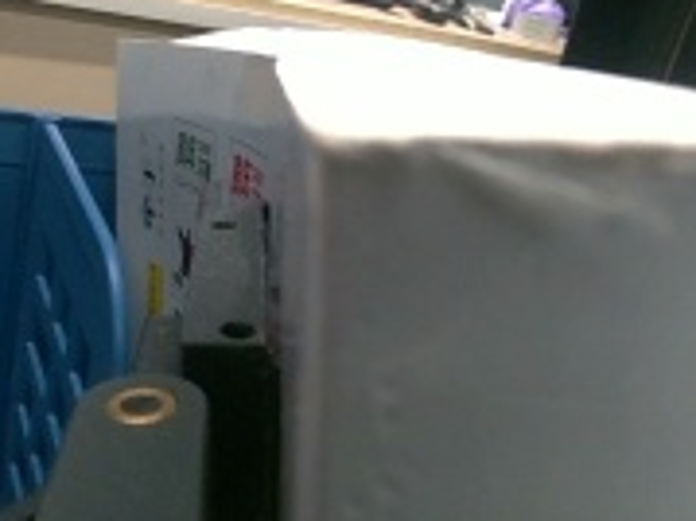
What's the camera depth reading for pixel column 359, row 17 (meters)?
1.54
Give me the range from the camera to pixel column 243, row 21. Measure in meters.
1.41
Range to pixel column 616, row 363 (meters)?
0.05
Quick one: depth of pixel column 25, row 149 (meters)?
0.19
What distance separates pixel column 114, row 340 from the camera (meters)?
0.13
